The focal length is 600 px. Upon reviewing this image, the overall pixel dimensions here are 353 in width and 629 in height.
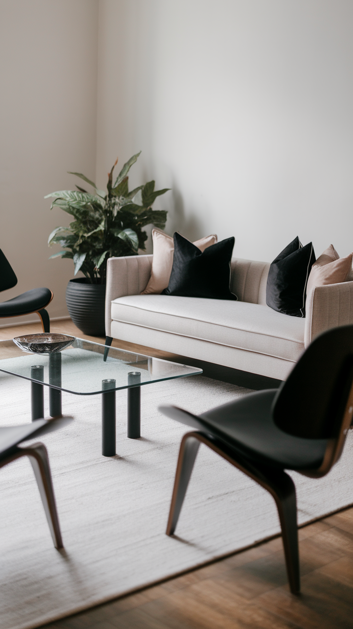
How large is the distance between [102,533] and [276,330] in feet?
5.44

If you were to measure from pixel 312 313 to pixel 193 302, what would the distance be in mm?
1032

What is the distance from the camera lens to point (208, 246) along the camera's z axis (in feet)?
14.1

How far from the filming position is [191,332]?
3672 millimetres

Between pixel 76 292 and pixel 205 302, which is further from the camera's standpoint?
pixel 76 292

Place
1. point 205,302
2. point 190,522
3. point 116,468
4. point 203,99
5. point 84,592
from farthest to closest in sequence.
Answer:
point 203,99 > point 205,302 > point 116,468 > point 190,522 > point 84,592

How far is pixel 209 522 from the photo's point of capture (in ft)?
6.86

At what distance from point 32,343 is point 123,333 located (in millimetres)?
1146

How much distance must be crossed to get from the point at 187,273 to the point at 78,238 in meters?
1.20

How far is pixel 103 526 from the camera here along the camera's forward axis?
204 cm

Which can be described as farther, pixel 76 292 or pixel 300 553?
pixel 76 292

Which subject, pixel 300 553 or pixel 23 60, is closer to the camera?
pixel 300 553

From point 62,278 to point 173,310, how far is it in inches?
84.7

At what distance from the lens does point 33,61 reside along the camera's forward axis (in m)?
5.17

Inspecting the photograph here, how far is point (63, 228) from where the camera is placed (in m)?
4.95

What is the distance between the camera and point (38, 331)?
16.6 feet

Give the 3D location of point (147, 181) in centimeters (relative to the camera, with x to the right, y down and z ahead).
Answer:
(-27, -119, 541)

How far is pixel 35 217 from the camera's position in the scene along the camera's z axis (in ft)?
17.6

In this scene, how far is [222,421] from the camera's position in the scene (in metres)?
1.92

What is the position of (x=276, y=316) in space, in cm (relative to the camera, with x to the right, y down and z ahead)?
(60, 1, 358)

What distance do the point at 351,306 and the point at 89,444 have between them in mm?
1569

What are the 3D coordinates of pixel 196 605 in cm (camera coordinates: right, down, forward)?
(6, 79, 164)

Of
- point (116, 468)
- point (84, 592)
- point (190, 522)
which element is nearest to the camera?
point (84, 592)
